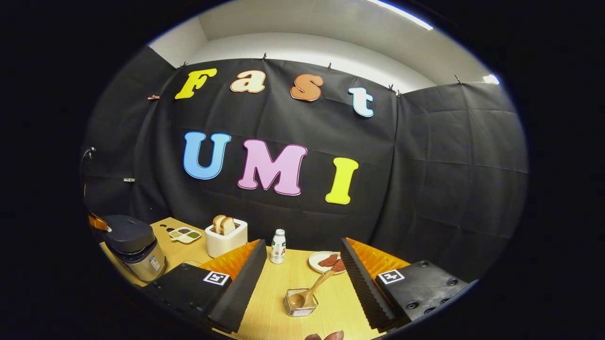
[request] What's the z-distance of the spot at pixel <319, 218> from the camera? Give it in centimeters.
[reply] Roughly 87.2 centimeters.
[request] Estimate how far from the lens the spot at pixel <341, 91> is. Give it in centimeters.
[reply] 91.8 centimeters or so.
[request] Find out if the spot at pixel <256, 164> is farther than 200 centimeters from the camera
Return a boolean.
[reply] False
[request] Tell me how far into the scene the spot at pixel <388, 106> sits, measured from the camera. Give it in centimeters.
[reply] Roughly 97.1 centimeters from the viewpoint.
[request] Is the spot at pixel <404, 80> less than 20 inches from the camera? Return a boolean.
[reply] False
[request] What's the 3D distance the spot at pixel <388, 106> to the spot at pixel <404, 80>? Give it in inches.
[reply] Just about 26.8 inches.
